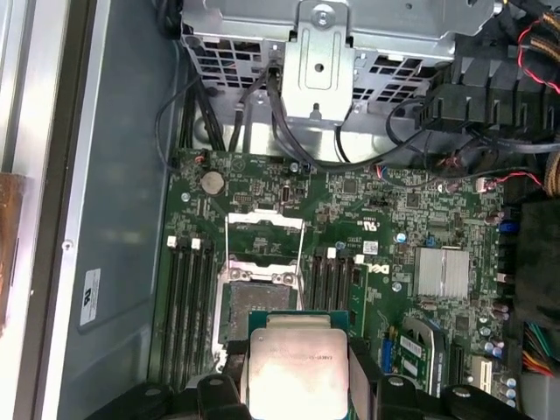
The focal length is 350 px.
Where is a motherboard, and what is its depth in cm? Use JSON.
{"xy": [267, 234], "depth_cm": 31.0}
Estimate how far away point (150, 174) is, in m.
0.271
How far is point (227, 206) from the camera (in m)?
0.311
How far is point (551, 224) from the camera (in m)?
0.257
